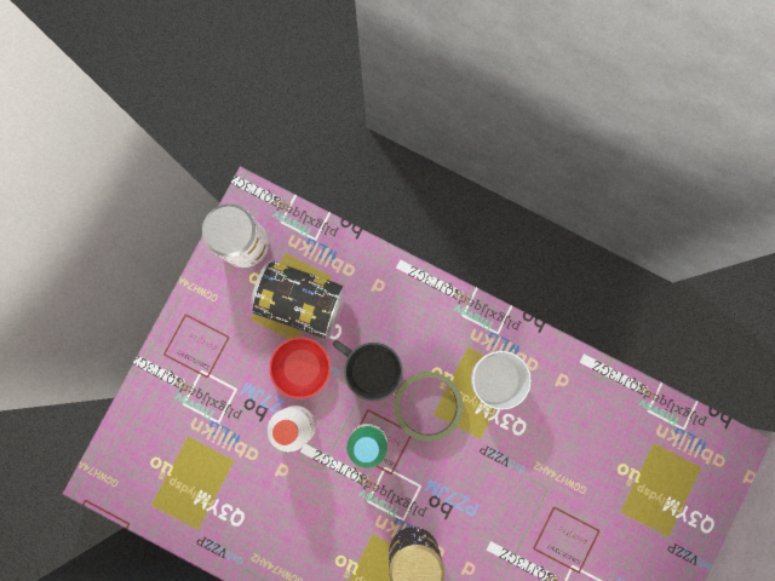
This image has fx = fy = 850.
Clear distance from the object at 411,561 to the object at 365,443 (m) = 0.097
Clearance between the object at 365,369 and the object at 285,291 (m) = 0.007
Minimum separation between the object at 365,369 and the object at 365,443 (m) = 0.032
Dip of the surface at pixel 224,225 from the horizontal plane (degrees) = 0
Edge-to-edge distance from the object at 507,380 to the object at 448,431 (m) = 0.017
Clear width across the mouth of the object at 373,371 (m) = 0.069
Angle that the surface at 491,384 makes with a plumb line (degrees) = 90
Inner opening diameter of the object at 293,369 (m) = 0.075
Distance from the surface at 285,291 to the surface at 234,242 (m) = 0.093
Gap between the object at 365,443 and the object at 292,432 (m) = 0.047
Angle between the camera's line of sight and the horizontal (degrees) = 85
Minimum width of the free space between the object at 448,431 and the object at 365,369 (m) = 0.006
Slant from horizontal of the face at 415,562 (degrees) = 0
